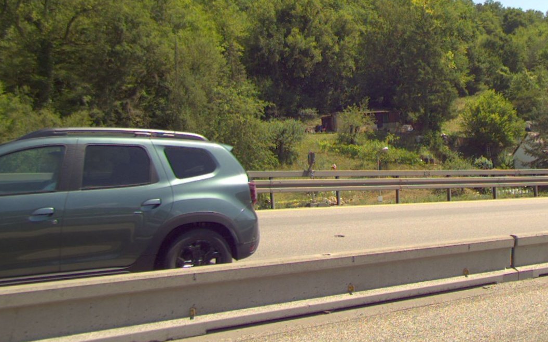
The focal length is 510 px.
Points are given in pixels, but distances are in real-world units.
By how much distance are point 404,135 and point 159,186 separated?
220ft

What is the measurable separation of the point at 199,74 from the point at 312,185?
49748 millimetres

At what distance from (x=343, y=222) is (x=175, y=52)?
46.4 m

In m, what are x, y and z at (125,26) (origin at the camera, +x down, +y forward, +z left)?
(-13.84, 52.70, 14.53)

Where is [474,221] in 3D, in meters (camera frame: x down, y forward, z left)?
(0.99, 9.85, -4.00)

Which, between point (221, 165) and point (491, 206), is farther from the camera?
point (491, 206)

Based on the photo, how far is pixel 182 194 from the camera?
17.2 ft

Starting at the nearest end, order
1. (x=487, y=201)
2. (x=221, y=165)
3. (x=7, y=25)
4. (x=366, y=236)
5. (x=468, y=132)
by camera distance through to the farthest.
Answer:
(x=221, y=165) < (x=366, y=236) < (x=487, y=201) < (x=7, y=25) < (x=468, y=132)

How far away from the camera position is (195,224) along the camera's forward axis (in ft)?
17.4

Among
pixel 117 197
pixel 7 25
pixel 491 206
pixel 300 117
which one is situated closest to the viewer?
pixel 117 197

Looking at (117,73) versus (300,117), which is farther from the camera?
(300,117)

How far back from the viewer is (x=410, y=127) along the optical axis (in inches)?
2805

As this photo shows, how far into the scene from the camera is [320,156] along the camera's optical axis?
5590 centimetres

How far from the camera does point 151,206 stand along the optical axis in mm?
5114

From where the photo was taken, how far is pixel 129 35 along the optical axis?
170 feet

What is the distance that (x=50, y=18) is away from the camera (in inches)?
2076

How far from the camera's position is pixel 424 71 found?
6762 centimetres

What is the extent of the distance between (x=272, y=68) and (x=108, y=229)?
73648mm

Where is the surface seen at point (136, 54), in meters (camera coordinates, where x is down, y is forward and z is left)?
(-11.76, 55.33, 14.08)

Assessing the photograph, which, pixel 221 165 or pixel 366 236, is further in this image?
pixel 366 236

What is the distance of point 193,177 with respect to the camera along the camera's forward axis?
536cm

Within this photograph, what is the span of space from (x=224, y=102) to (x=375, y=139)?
20.5 m

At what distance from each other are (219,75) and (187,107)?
771 centimetres
